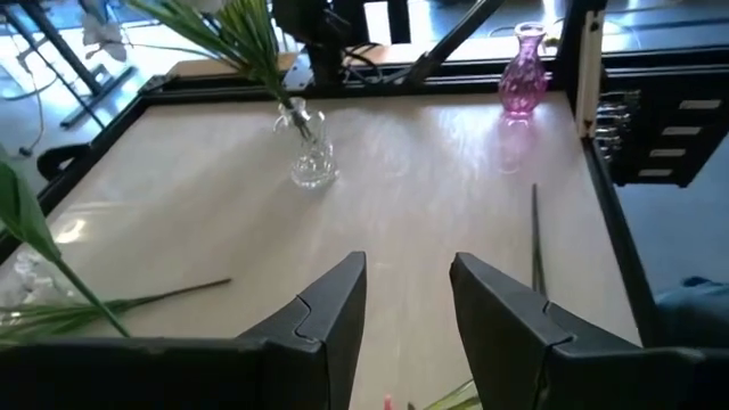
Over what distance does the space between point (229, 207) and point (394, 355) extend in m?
0.289

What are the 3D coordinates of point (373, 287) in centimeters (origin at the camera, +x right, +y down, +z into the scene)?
(0.5, 8.0, 37.4)

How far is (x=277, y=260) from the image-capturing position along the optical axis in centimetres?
41.5

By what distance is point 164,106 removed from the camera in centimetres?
68.7

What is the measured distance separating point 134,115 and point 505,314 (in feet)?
2.572

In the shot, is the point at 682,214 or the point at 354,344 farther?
the point at 682,214

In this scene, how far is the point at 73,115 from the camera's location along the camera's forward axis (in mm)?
2779

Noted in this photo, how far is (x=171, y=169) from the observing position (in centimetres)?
55.7

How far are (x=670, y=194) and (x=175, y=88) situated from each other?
159.2 centimetres

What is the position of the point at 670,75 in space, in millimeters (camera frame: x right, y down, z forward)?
(417, -184, 504)

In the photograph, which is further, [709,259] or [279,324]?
[709,259]

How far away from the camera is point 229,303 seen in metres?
0.386

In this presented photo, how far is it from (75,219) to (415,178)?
47.2 centimetres

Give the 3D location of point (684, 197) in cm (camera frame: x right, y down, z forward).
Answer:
(112.0, -3.9, 129.4)

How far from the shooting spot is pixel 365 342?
1.110 feet

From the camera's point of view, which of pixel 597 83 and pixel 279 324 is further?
pixel 597 83

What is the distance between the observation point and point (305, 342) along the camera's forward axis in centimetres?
5.9

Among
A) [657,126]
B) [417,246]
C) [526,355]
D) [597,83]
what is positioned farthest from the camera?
[657,126]

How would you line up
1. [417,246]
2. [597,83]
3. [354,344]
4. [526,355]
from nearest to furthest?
[526,355] → [354,344] → [417,246] → [597,83]

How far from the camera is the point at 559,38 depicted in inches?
19.79

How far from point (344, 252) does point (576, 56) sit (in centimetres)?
41.2

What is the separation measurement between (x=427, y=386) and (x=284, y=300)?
0.536 ft

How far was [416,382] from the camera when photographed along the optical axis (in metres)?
0.309
